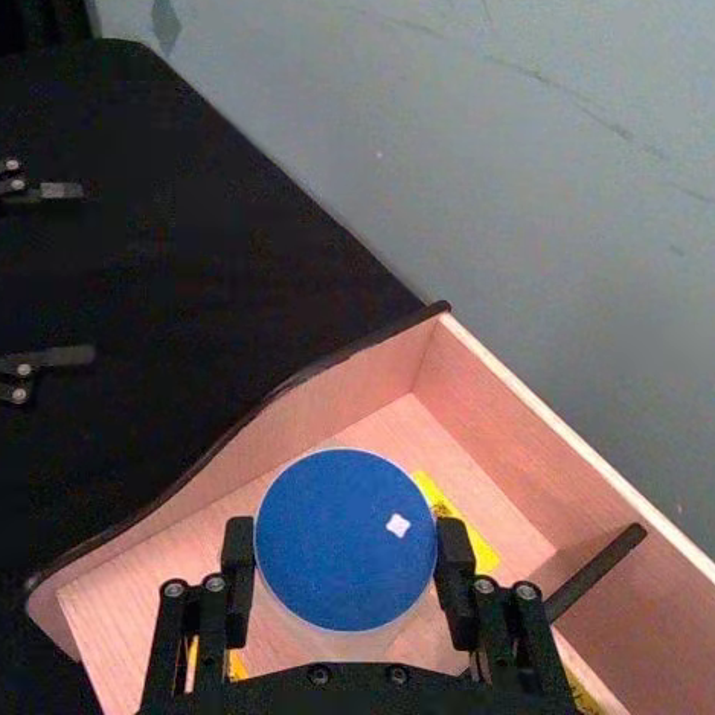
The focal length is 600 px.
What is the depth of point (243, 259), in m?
0.457
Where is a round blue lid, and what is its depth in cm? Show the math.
Location: (343, 528)
Edges: (345, 448), (345, 630)
Size in pixels = 630 - 448 = 182 px
Actual size ~ 4.5 cm
Depth = focal length * actual size / size in pixels = 600 * 4.5 / 182 = 14.8 cm
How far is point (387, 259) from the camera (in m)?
0.472
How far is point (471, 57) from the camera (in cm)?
32.8
